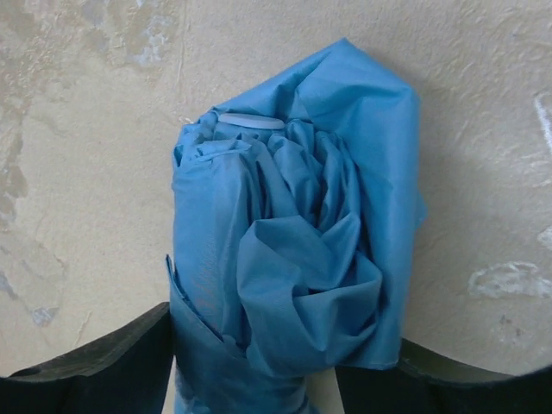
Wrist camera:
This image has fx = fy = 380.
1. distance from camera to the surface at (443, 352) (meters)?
It's 0.145 m away.
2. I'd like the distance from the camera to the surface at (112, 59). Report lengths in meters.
Close to 0.164 m.
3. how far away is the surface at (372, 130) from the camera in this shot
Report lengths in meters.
It's about 0.095 m away.
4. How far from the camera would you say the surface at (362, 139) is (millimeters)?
It's roughly 97 mm from the lens.
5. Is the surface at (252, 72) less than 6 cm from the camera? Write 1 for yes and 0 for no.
0
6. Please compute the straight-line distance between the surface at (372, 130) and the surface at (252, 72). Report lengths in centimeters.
approx 6.8 cm
